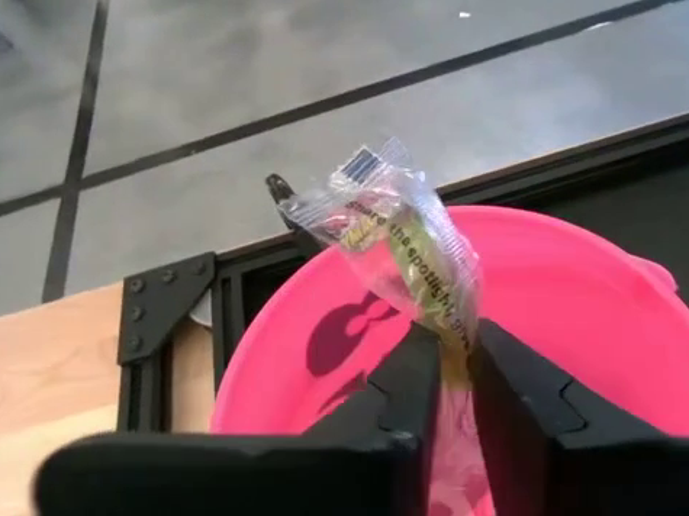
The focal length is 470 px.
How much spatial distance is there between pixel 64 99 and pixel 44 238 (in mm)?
787

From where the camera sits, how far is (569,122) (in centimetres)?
139.5

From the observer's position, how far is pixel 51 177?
186.1 centimetres

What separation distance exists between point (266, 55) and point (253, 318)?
1.900 m

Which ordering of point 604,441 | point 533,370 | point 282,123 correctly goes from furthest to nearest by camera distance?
point 282,123, point 533,370, point 604,441

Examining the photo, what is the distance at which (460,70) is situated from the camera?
5.390 ft

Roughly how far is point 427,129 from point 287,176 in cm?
48.1

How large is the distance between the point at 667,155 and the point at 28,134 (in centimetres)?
235.6

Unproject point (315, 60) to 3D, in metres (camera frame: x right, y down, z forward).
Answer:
(-0.108, -0.778, 1.871)

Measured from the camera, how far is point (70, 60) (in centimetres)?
230.3

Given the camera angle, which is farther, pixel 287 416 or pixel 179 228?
pixel 179 228

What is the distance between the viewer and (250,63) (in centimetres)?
196.7

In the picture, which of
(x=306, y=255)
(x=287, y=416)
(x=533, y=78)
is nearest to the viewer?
(x=287, y=416)

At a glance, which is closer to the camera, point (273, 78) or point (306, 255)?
point (306, 255)

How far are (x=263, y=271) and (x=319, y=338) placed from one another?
12.5cm

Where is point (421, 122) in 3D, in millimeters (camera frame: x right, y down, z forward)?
(260, -452, 1552)

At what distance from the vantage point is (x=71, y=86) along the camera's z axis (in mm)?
2183

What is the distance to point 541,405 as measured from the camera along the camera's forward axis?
62 millimetres

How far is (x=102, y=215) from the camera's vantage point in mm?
1674

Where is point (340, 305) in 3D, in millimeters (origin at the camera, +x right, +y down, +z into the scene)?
(-1, 19, 187)

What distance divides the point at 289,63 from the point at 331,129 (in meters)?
0.463

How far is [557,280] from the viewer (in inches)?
6.38

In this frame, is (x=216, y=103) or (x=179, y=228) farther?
(x=216, y=103)
